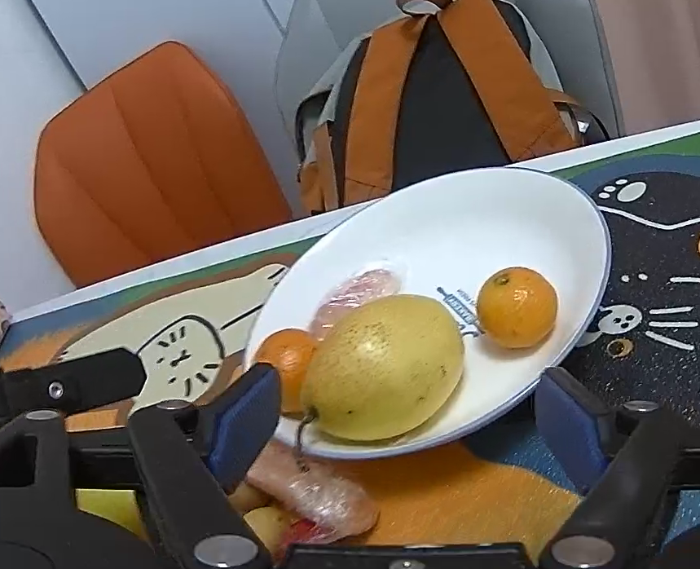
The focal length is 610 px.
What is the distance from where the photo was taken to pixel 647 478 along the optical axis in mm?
71

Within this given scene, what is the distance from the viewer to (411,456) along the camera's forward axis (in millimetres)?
281

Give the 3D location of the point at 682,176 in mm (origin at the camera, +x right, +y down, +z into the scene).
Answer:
(200, -63, 324)

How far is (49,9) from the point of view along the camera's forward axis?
106.4cm

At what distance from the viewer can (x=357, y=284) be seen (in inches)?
14.29

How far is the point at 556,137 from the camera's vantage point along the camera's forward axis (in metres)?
0.590

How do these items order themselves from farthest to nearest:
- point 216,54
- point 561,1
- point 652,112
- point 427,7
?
1. point 652,112
2. point 216,54
3. point 427,7
4. point 561,1

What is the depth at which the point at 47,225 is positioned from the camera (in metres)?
1.067

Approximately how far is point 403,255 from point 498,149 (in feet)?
0.952

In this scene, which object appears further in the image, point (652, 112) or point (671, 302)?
point (652, 112)

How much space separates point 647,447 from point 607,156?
343 millimetres

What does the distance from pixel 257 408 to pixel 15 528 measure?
6.6 centimetres

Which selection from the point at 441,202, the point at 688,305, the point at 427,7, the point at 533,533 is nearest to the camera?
the point at 533,533

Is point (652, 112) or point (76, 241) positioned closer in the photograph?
point (76, 241)

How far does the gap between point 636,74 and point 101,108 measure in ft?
4.011

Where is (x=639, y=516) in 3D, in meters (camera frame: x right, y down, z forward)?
(0.034, 0.028, 0.063)

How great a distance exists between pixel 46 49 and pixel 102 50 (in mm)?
155

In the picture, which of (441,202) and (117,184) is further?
(117,184)

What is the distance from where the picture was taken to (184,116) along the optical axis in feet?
3.417

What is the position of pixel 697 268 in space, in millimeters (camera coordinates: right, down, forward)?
(173, -5, 270)

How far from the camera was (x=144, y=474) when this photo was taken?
78mm

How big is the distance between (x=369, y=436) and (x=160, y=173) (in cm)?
96.9

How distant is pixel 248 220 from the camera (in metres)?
1.111
